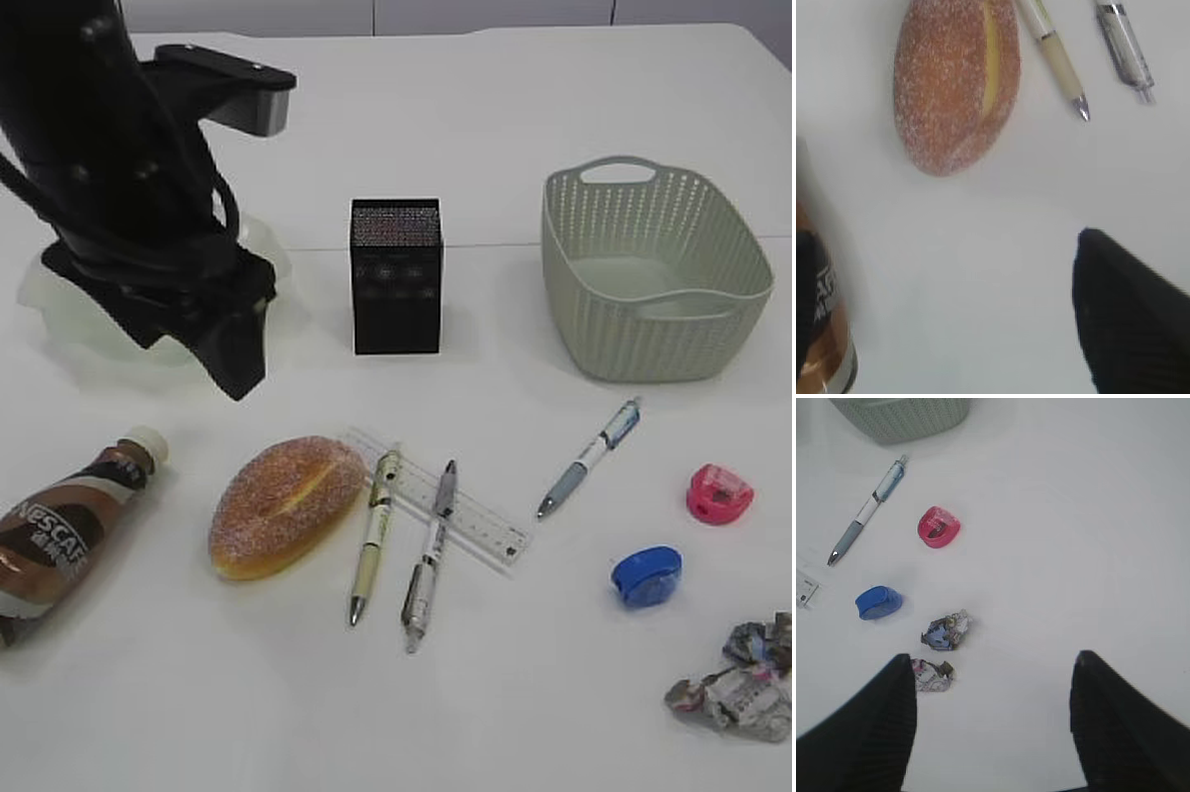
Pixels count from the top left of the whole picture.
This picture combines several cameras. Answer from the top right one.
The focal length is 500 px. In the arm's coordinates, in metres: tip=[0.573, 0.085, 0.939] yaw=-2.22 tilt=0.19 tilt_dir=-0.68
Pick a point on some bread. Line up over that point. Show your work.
Bread: at (955, 61)
Where the gripper would land: (940, 155)
Offset right in the image ≈ 0.006 m
Offset up in the image ≈ 0.046 m
Image right, in the arm's axes = (cos(yaw), sin(yaw)) = (cos(-2.22), sin(-2.22)) = (-0.605, -0.797)
Image up, in the arm's axes = (-sin(yaw), cos(yaw)) = (0.797, -0.605)
Move = offset right × image right + offset up × image up = 0.006 × (-0.605, -0.797) + 0.046 × (0.797, -0.605) = (0.033, -0.033) m
Goal = tip + move = (0.573, 0.085) + (0.033, -0.033) = (0.606, 0.052) m
Length of the move = √(0.033² + (-0.033)²) = 0.047 m
Lined up before moving (within 0.02 m)? 0.047 ≥ 0.02, so no
